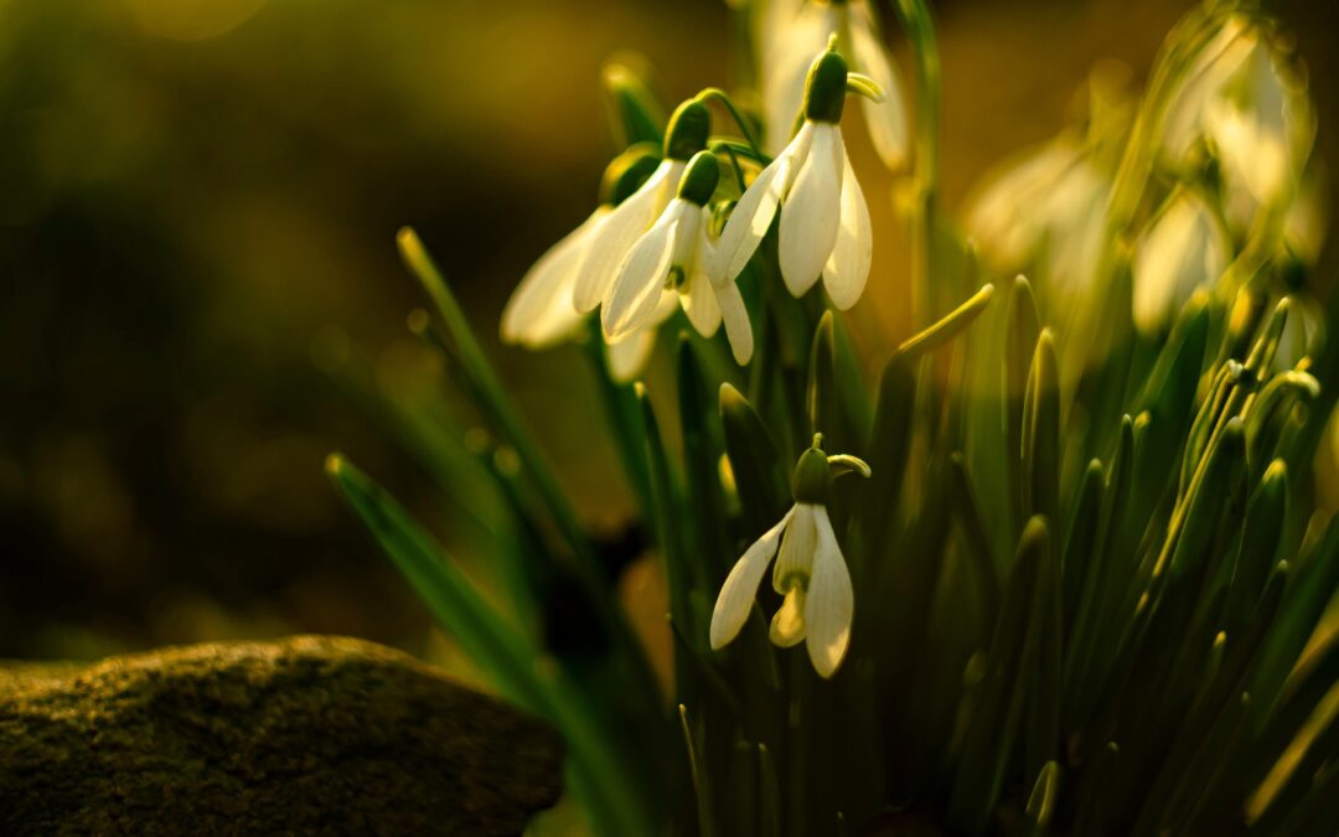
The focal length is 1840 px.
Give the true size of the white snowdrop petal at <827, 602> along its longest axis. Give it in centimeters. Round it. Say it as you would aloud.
two centimetres
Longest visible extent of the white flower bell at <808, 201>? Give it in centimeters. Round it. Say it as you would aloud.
three centimetres
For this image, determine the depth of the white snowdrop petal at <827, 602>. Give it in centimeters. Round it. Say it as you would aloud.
twenty-two centimetres
